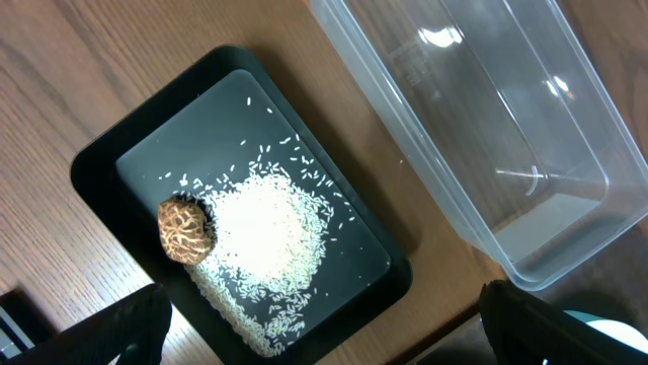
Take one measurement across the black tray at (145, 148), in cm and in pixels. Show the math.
Actual span ≈ 28.5 cm
Edges: (147, 100), (335, 345)
Span in the image = √((335 - 147)² + (345 - 100)²) = 309 px
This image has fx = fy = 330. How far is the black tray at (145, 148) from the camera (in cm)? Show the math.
Distance from the camera = focal length · actual span / span in the image = 330 · 28.5 / 309 = 30.4 cm
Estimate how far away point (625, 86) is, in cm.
34.2
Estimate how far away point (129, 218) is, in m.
0.31
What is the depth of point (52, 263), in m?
0.31
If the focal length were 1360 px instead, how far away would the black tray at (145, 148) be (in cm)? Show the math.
Distance from the camera = focal length · actual span / span in the image = 1360 · 28.5 / 309 = 125.4 cm
